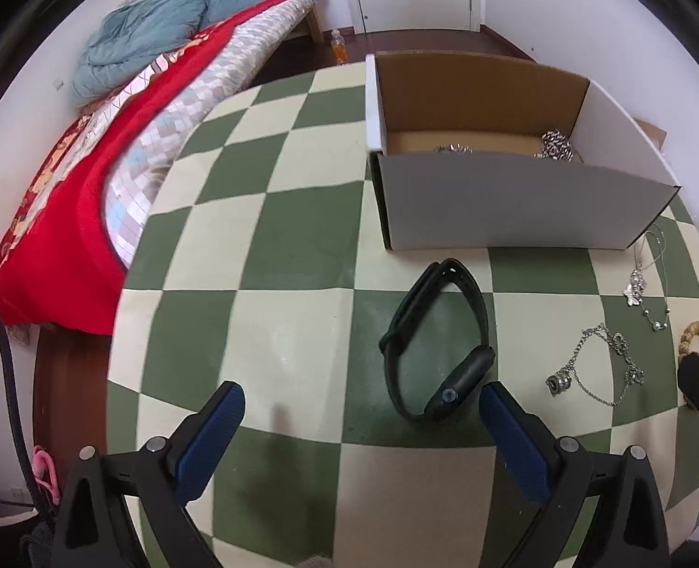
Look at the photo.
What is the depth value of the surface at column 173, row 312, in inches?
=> Approx. 6.8 in.
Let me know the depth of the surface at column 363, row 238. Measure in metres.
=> Approx. 0.166 m.
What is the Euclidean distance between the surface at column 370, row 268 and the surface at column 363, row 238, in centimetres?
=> Approx. 2.1 cm.
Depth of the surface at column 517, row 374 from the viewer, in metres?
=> Approx. 0.118 m.
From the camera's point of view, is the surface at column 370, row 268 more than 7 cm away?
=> Yes.
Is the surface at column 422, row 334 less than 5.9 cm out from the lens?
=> No.
